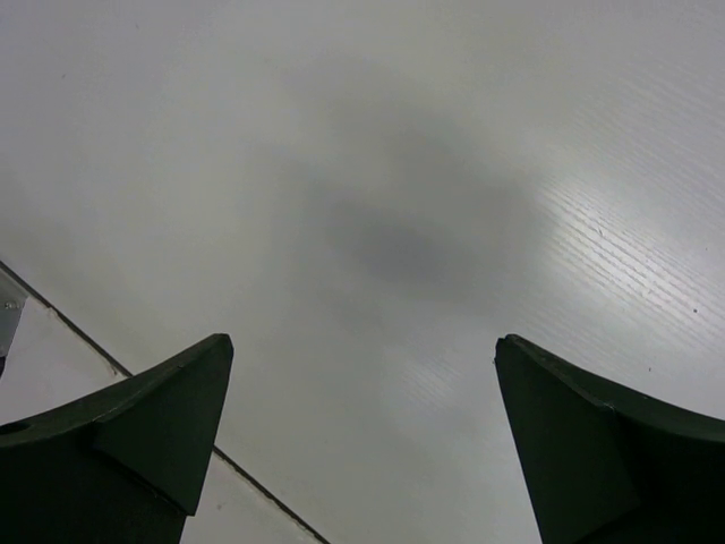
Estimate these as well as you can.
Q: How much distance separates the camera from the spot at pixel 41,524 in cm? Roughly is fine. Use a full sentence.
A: Looking through the camera, the spot at pixel 41,524 is about 6 cm away.
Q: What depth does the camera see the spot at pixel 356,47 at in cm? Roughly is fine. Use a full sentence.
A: From the lens, the spot at pixel 356,47 is about 32 cm away.
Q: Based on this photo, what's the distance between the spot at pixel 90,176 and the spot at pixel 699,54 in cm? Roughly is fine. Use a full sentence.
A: Measured in 3D, the distance from the spot at pixel 90,176 to the spot at pixel 699,54 is 48 cm.
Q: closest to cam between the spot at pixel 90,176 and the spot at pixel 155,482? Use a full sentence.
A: Comparing the spot at pixel 90,176 with the spot at pixel 155,482, the nearer to the camera is the spot at pixel 155,482.
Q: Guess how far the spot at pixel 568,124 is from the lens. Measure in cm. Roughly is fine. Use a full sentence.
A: The depth of the spot at pixel 568,124 is 28 cm.
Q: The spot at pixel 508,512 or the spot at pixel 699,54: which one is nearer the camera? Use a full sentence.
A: Of the spot at pixel 699,54 and the spot at pixel 508,512, the one nearer the lens is the spot at pixel 699,54.
